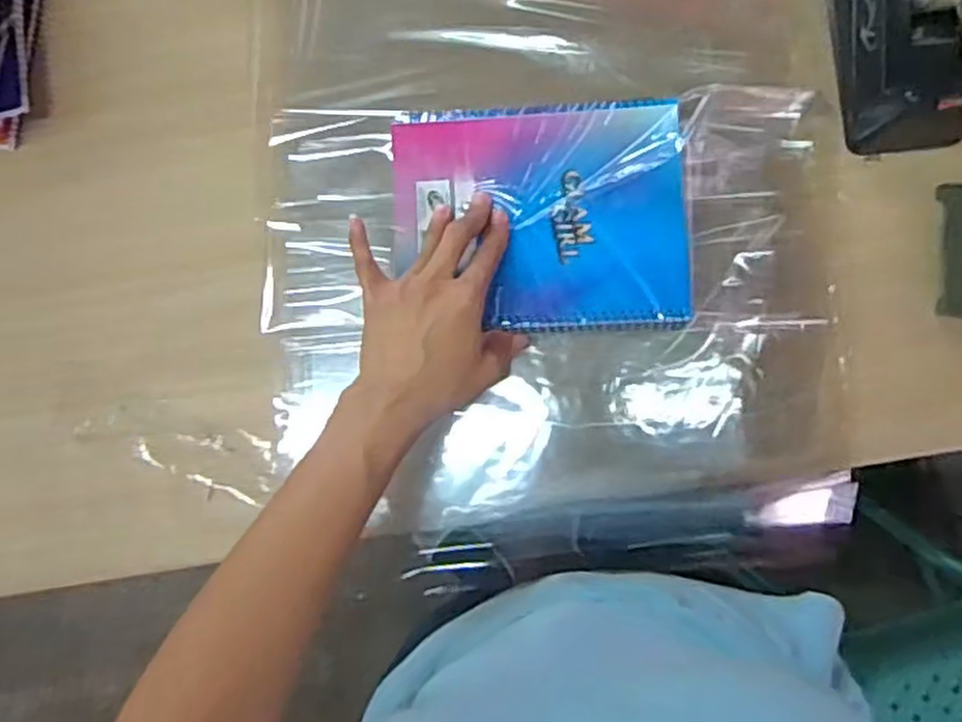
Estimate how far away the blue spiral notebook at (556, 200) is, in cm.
54.0
